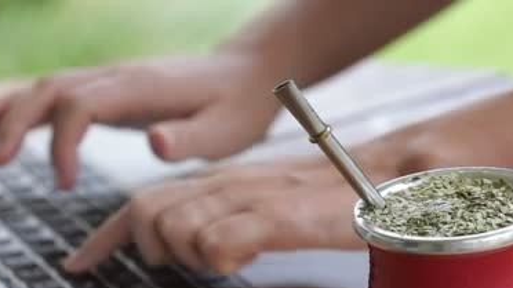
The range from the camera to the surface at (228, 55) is 117 centimetres.
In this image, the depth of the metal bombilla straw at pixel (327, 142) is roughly 78 centimetres.
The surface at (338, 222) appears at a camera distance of 93 centimetres.
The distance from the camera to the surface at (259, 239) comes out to 92 centimetres.
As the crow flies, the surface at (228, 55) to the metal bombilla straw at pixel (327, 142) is 40 centimetres.
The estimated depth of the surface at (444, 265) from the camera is 76 centimetres.
